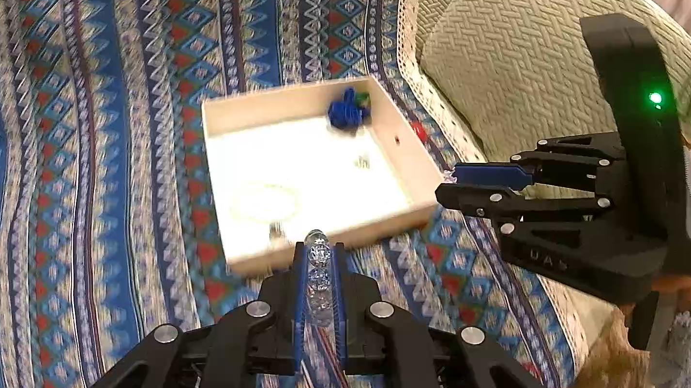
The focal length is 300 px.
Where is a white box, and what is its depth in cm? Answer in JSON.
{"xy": [278, 165], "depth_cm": 31.9}
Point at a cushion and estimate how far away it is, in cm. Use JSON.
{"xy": [507, 53], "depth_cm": 28.2}
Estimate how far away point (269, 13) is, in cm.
33.9
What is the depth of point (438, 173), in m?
0.261
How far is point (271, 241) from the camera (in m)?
0.268
